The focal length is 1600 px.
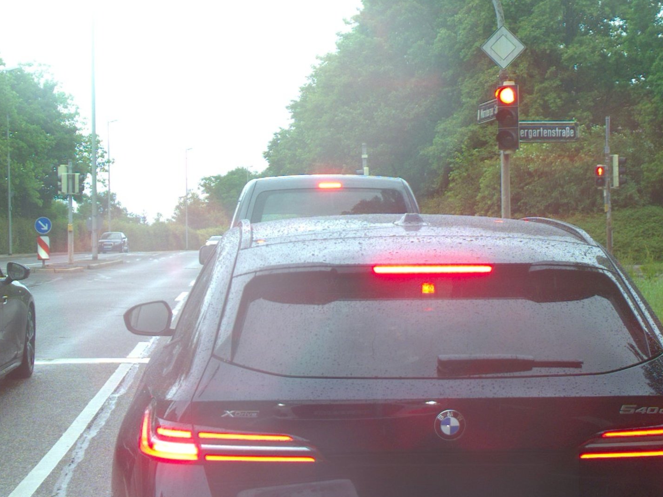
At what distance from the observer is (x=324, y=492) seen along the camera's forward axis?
4.16 m

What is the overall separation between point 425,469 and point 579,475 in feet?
1.32

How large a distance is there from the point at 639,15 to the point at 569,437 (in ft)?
186

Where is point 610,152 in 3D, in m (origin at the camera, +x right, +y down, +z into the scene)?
(8.69, -2.97, 49.94)

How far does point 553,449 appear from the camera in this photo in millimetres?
4187

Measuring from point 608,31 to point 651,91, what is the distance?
16.5 ft

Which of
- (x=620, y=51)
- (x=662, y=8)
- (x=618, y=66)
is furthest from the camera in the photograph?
(x=618, y=66)

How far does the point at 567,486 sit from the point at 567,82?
54.5 m

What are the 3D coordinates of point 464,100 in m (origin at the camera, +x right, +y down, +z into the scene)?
(5.77, -6.40, 69.41)

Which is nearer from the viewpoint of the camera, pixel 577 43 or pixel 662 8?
pixel 662 8

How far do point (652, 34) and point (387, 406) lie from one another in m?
50.9

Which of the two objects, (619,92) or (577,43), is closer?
(619,92)

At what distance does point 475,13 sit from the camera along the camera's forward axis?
61945 millimetres

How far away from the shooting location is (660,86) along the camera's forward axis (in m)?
57.6

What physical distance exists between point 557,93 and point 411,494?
54374mm

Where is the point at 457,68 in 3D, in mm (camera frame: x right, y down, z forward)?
(5266, -7441, 66723)

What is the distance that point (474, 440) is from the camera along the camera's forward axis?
417 centimetres

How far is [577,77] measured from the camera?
58.0 metres

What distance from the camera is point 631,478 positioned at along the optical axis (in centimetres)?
420

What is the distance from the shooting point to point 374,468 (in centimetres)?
419

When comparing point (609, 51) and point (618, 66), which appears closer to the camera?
point (609, 51)

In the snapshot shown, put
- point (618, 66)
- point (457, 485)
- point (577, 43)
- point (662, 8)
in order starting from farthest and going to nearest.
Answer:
point (577, 43), point (618, 66), point (662, 8), point (457, 485)

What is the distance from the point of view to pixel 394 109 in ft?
214
